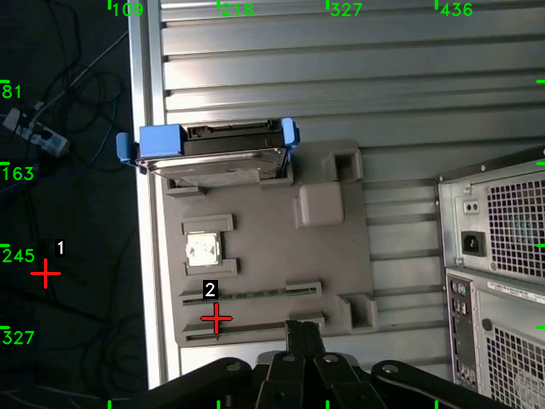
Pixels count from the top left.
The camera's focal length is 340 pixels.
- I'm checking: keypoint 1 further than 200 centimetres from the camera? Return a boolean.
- false
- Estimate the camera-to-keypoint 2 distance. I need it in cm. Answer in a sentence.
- It's roughly 36.1 centimetres from the lens.
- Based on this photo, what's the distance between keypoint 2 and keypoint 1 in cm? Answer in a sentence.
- It comes to 109.2 centimetres.
